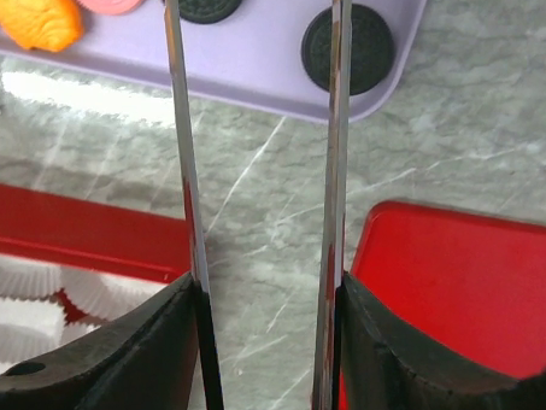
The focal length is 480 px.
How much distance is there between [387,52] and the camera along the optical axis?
0.243m

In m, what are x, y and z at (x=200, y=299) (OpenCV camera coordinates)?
(-0.021, 0.028, 0.140)

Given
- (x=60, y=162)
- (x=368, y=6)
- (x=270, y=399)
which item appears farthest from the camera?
(x=270, y=399)

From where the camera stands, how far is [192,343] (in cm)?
13.2

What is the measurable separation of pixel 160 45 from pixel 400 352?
0.221 m

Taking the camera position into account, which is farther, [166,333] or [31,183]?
[31,183]

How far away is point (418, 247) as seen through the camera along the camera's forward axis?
31.3 centimetres

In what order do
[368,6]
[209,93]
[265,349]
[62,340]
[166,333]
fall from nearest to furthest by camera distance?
[166,333] → [368,6] → [209,93] → [62,340] → [265,349]

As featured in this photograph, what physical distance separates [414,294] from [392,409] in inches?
10.99

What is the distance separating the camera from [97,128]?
11.00 inches

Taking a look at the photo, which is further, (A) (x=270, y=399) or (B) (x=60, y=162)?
(A) (x=270, y=399)

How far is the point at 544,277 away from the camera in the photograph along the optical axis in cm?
32.4

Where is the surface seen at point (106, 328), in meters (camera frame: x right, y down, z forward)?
(-0.034, 0.026, 0.098)

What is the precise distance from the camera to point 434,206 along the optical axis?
301 millimetres

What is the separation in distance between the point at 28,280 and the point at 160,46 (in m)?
0.173

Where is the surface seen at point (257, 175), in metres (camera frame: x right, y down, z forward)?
(-0.010, -0.018, 0.293)

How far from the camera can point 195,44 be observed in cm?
25.4

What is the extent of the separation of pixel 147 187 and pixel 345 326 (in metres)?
0.206

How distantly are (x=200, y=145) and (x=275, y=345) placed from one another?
16.6cm

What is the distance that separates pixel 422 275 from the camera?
1.063 ft

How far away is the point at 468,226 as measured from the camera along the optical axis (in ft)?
1.001

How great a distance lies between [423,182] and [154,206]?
169 mm
